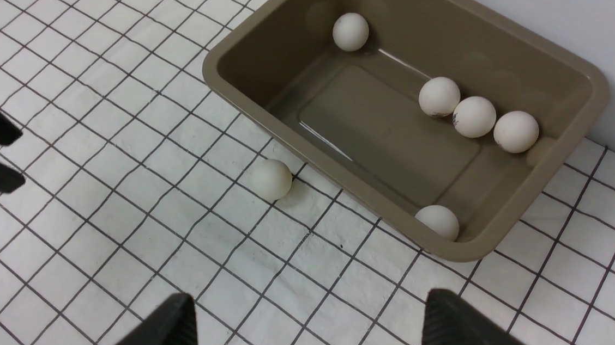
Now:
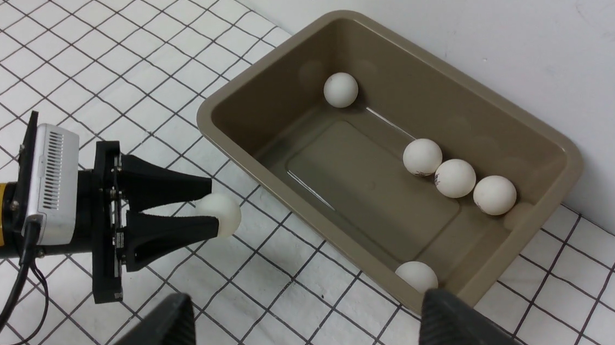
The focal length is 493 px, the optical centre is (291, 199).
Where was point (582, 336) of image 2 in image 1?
[610, 271]
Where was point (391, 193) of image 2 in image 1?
[408, 138]
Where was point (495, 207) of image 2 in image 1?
[516, 144]
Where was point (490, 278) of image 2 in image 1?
[512, 219]
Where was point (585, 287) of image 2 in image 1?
[612, 222]
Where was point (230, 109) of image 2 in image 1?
[236, 60]
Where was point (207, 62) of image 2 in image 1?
[210, 14]
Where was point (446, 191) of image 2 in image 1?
[465, 131]
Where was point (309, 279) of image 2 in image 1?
[327, 229]
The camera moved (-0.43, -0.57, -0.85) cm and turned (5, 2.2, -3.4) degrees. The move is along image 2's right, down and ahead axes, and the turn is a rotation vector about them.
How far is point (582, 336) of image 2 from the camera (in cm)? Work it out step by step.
Same point in image 1: (610, 271)
Lens distortion: small
With the camera's turn undone = (610, 271) rotated by (-5, -2.2, 3.4) degrees = (583, 332)
Disparity in y = 332 - 336 = -4 px, too small to triangulate
Depth ≈ 45.0 cm
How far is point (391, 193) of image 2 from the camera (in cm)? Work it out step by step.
Same point in image 1: (408, 138)
Lens distortion: small
With the camera's turn undone = (408, 138) rotated by (-5, -2.2, 3.4) degrees = (390, 188)
Disparity in y = 188 - 193 = -5 px, too small to triangulate
Depth ≈ 53.0 cm
